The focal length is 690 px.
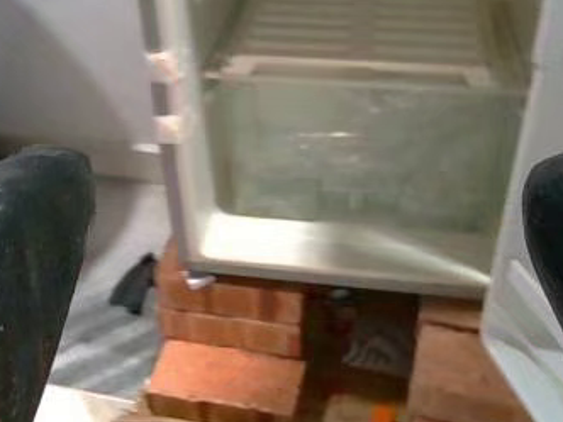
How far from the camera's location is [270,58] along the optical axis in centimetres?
78.9

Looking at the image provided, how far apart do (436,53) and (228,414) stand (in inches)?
20.73

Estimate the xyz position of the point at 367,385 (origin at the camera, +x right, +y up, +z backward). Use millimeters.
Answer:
(119, -243, -1004)

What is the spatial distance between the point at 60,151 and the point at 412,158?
78.5 cm

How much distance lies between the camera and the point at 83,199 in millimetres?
98

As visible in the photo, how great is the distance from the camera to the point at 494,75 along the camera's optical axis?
0.766 metres

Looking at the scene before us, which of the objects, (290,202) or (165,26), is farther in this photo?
(290,202)

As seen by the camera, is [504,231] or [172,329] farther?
[172,329]

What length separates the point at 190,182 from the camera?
0.822 meters

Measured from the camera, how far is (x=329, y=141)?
856 mm

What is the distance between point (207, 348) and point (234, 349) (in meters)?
0.038

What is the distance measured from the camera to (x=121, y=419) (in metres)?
0.963

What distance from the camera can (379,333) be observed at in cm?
107.1

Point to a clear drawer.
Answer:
(362, 155)

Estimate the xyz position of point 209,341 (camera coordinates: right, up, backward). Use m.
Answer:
(-0.101, -0.181, -0.987)

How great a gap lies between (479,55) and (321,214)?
285mm

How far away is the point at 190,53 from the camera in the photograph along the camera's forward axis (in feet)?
2.455

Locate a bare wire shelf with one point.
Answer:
[370, 26]

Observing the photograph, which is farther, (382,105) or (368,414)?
(368,414)
